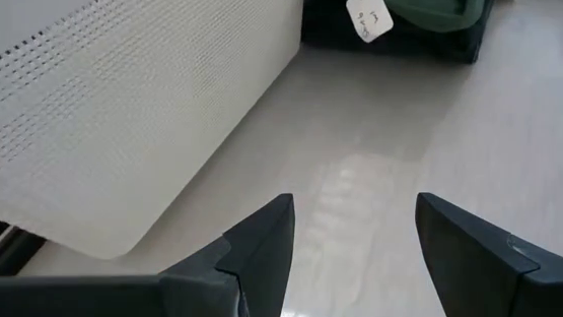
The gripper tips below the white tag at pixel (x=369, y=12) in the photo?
yes
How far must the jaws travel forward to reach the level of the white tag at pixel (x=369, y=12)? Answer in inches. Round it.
10 in
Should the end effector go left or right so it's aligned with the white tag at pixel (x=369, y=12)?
right
